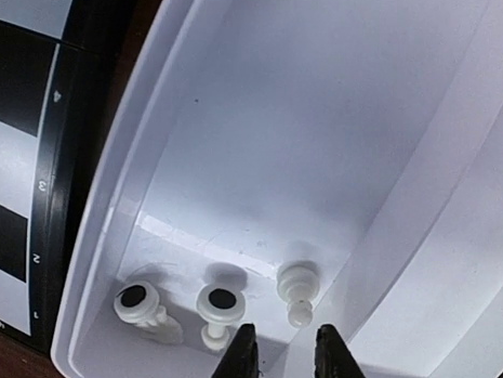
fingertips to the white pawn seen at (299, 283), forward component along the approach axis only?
approximately 0.035 m

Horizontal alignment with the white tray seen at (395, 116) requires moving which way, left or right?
right

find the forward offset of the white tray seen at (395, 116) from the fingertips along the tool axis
approximately 0.050 m

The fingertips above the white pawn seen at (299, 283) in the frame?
no

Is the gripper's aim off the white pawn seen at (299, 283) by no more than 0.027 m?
yes

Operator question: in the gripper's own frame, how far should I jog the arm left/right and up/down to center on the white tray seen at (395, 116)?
0.036 m to the right; 0.048 m up

